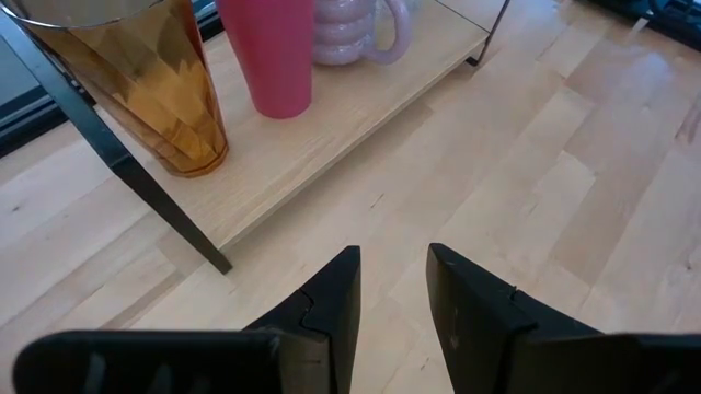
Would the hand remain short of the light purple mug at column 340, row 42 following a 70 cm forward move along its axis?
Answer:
No
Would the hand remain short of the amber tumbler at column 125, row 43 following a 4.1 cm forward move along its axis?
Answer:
Yes
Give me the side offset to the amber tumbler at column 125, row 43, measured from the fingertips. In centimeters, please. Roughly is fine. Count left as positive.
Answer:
+13
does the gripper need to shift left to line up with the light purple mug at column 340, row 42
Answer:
Yes
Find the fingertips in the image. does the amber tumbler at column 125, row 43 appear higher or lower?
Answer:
Higher
